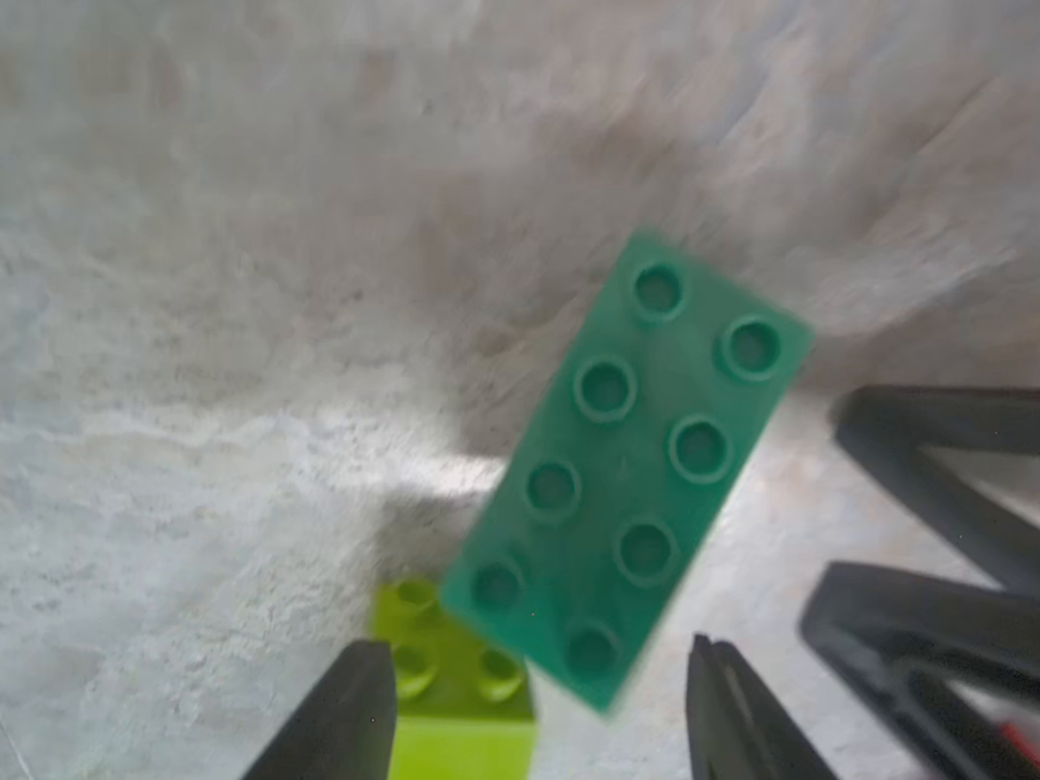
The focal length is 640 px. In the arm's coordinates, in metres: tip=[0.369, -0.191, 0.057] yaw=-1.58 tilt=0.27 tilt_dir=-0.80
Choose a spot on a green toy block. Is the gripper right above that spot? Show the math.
Green toy block: pixel (681, 363)
Going straight down, the gripper lands at: (508, 502)
Gap right in the image ~ 0.023 m
Gap up in the image ~ 0.039 m
Image right, in the arm's axes = (cos(yaw), sin(yaw)) = (cos(-1.58), sin(-1.58)) = (-0.009, -1.000)
Image up, in the arm's axes = (-sin(yaw), cos(yaw)) = (1.000, -0.009)
Move = gap right * image right + gap up * image up = 0.023 * (-0.009, -1.000) + 0.039 * (1.000, -0.009) = (0.039, -0.023) m
Goal = tip + move = (0.369, -0.191) + (0.039, -0.023) = (0.408, -0.214) m
Distance to move = sqrt(0.039**2 + (-0.023)**2) = 0.045 m
Lined up (within 0.02 m)? 0.045 >= 0.02, so no
